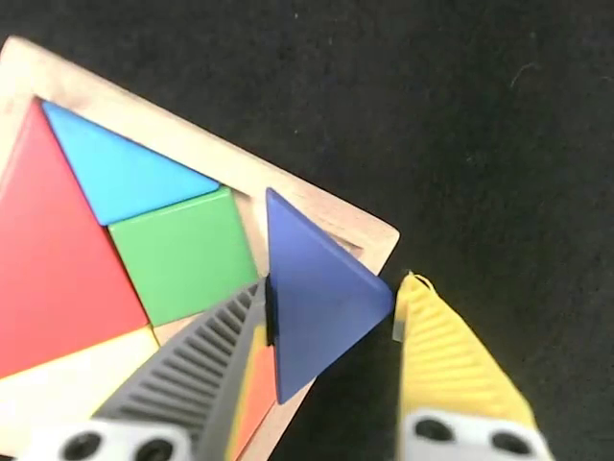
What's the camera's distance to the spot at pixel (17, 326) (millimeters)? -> approximately 133 mm
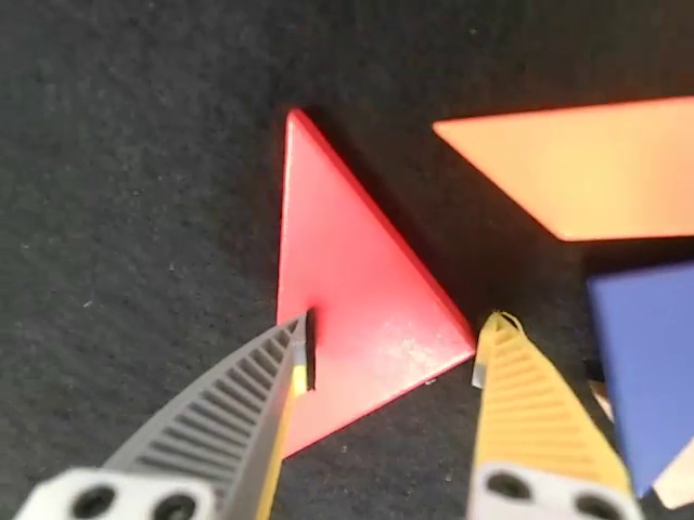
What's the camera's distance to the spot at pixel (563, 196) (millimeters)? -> approximately 96 mm
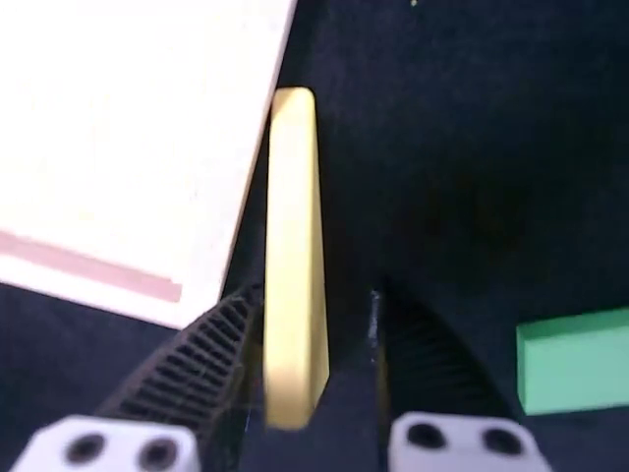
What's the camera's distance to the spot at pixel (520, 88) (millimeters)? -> approximately 101 mm
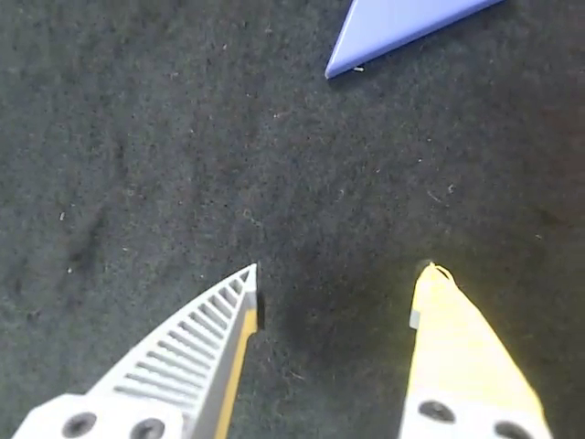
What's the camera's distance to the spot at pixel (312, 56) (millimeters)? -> approximately 146 mm
